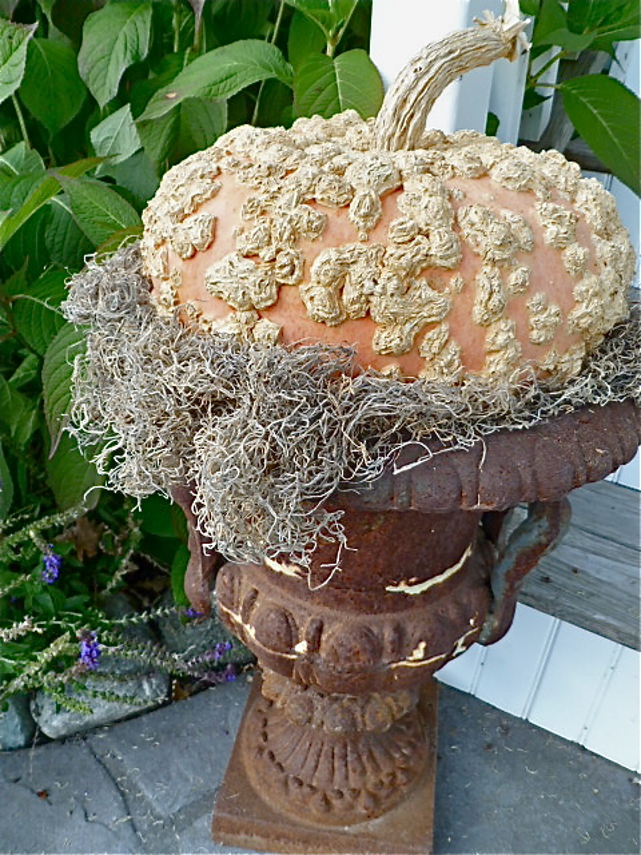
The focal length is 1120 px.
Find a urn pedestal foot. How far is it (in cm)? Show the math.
Pixel: (302, 827)
Opposite edges: (214, 808), (433, 795)
Span in the image = √((433 − 214)² + (808 − 795)²) = 219 px
True span ≈ 19.5 cm
Depth = focal length × true span / span in the image = 1120 × 19.5 / 219 = 99.7 cm
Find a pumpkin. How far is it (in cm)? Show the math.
Pixel: (394, 238)
Opposite edges: (146, 218), (630, 254)
Span in the image = √((630 − 146)² + (254 − 218)²) = 485 px
True span ≈ 32.2 cm
Depth = focal length × true span / span in the image = 1120 × 32.2 / 485 = 74.4 cm
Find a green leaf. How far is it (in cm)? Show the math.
Pixel: (222, 75)
Opposite edges: (140, 116), (282, 54)
Span in the image = √((282 − 140)² + (116 − 54)²) = 155 px
True span ≈ 12.9 cm
Depth = focal length × true span / span in the image = 1120 × 12.9 / 155 = 93.2 cm
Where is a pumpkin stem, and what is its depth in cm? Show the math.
Pixel: (441, 75)
Opposite edges: (375, 132), (517, 19)
Span in the image = √((517 − 375)² + (132 − 19)²) = 181 px
True span ≈ 12.7 cm
Depth = focal length × true span / span in the image = 1120 × 12.7 / 181 = 78.6 cm
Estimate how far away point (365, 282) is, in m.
0.719
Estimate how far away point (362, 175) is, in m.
0.735
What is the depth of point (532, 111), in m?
1.112
